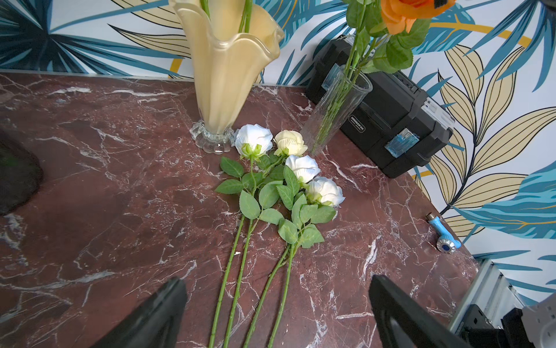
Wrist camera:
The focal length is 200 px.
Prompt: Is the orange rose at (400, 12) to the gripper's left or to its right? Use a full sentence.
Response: To grasp the orange rose at (400, 12), the jaws have to slide right.

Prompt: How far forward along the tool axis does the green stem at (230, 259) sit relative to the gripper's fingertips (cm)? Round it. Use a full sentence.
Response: In the pointing direction, the distance still to close between the jaws and the green stem at (230, 259) is 16 cm.

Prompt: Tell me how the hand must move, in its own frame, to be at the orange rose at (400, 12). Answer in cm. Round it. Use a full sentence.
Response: It's 12 cm to the right, 13 cm up and 18 cm forward in the gripper's frame.

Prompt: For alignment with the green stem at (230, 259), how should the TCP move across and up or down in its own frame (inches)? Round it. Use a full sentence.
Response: It's 3 in to the left and 7 in down in the gripper's frame.

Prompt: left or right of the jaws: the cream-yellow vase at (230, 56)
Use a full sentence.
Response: To line up with the cream-yellow vase at (230, 56), the gripper must shift left.

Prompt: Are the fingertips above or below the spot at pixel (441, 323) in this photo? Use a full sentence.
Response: In the photo, the fingertips are above the spot at pixel (441, 323).

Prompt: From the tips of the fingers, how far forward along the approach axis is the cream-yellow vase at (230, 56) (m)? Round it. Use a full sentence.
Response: The forward distance from the fingertips along the gripper's axis to the cream-yellow vase at (230, 56) is 0.21 m.

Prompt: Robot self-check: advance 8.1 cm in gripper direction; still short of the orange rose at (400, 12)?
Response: yes

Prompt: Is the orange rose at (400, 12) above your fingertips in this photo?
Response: Yes.

